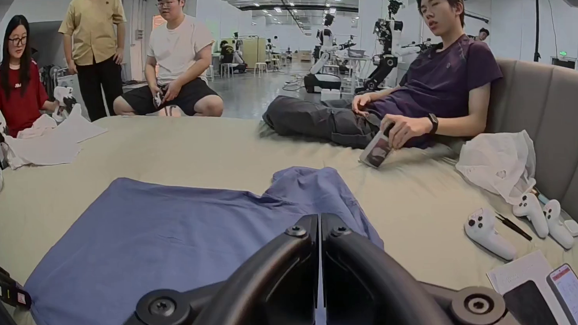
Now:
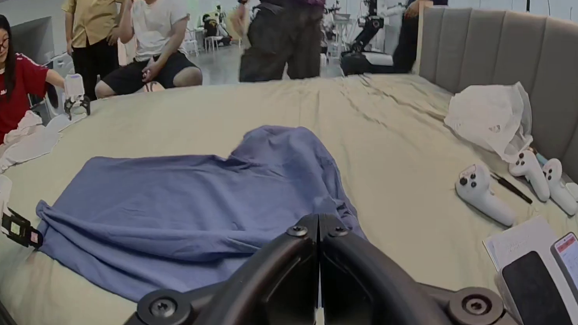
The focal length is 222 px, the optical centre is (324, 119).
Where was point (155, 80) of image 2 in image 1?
[173, 104]
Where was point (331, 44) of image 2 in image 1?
[344, 79]
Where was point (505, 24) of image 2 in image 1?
[515, 75]
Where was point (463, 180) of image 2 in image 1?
[471, 222]
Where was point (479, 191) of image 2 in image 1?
[485, 231]
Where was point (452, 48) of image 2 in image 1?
hidden
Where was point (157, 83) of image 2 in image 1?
[177, 107]
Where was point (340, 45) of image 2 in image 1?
[354, 81]
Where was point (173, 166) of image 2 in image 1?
[207, 199]
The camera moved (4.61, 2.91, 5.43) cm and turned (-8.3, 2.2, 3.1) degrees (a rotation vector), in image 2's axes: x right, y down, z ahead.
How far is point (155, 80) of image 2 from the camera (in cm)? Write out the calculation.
In image 1: (173, 104)
Lens distortion: too large to triangulate
Depth ≈ 119.0 cm
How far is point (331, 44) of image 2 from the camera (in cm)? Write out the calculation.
In image 1: (344, 79)
Lens distortion: small
With the camera's turn undone = (344, 79) rotated by (8.3, -2.2, -3.1) degrees = (333, 44)
Parallax in x = 333 - 331 = 2 px, too small to triangulate
Depth ≈ 423.4 cm
